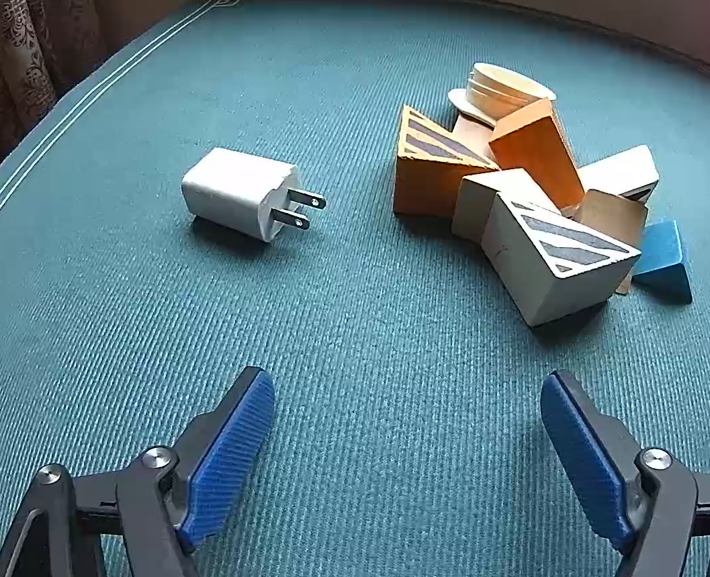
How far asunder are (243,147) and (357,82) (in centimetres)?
9.4

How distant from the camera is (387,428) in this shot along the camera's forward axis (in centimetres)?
12.0

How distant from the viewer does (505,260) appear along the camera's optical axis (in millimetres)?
145

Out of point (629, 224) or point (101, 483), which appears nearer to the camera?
point (101, 483)

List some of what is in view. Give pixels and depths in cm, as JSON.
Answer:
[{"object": "counter", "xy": [338, 344], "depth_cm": 13.8}, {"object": "round lid", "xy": [502, 82], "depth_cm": 18.0}, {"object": "wedge block", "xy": [666, 259], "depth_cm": 13.9}, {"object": "charger", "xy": [243, 193], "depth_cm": 14.9}]

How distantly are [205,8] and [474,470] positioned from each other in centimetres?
49.8

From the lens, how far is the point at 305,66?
26.1 cm

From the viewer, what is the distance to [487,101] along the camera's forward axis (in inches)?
7.42

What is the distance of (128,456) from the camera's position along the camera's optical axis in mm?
113

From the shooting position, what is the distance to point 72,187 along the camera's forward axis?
191mm

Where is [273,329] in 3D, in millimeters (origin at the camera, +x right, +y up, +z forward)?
(-28, -14, 141)

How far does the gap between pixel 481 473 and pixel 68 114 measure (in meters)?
0.345

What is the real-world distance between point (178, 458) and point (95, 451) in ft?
0.217

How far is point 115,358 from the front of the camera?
13.3 centimetres

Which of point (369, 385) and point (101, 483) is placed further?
point (369, 385)

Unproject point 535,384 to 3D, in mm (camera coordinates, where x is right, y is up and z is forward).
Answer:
(60, -33, 126)

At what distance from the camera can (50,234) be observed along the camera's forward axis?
170 millimetres

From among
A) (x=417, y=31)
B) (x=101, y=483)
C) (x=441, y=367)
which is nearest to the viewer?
(x=101, y=483)
